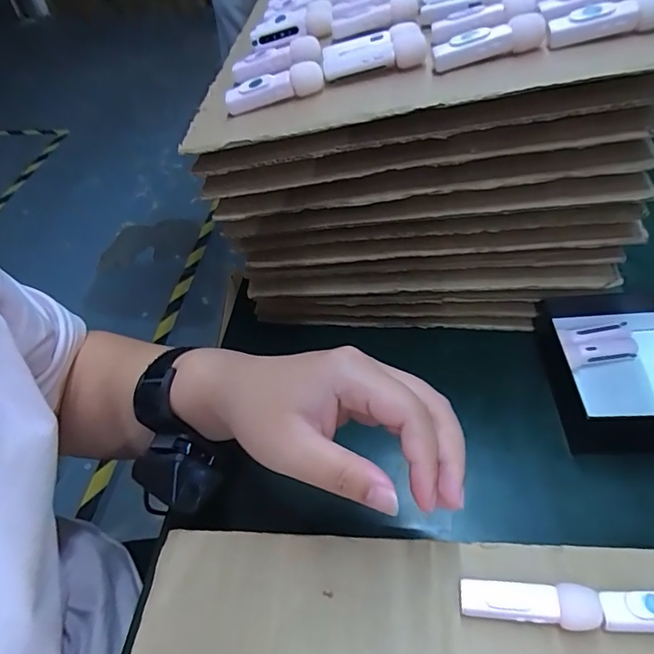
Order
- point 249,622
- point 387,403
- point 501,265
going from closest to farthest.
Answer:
point 387,403, point 249,622, point 501,265

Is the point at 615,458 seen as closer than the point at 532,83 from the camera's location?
No

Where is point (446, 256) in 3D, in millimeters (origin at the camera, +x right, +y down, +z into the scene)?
(90, -53, 381)

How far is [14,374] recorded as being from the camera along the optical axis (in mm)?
244

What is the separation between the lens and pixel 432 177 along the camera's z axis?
32.9cm

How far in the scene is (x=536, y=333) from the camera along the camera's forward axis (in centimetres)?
42.8

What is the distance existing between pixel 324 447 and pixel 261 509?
0.15 m

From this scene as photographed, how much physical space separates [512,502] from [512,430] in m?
0.06

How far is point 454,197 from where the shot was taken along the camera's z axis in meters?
0.34

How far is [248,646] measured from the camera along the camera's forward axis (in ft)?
0.84

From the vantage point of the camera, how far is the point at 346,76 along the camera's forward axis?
32.8cm

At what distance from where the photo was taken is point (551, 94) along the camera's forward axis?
0.29m

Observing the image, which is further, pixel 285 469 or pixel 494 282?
pixel 494 282

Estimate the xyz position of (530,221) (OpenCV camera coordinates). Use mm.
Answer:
(139, -72, 345)

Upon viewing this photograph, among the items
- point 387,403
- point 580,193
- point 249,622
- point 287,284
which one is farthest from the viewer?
point 287,284

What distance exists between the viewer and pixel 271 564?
281 millimetres

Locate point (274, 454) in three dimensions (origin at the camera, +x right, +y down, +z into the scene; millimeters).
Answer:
(-26, 63, 247)

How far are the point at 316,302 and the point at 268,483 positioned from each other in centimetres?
15.9

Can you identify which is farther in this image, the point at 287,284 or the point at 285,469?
the point at 287,284

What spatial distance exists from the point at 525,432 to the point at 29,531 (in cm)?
31.8

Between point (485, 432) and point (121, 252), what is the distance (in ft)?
5.32

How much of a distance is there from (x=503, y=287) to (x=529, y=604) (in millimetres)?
228

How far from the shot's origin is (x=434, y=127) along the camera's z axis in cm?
30.3
